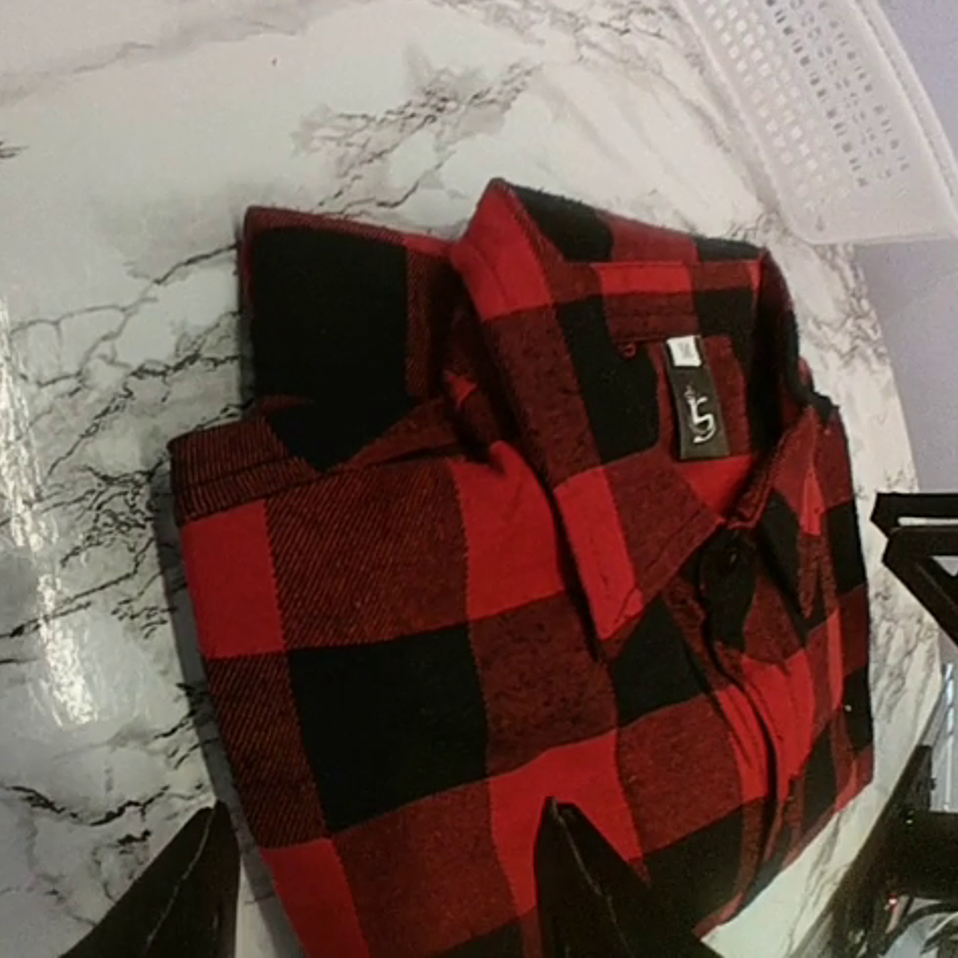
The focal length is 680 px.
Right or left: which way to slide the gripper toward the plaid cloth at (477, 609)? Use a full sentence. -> Relative to the end effector, the plaid cloth at (477, 609) falls on the right.
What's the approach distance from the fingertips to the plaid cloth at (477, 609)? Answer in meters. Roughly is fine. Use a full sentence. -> Looking down the gripper's axis, the fingertips are behind the plaid cloth at (477, 609) by 0.05 meters.
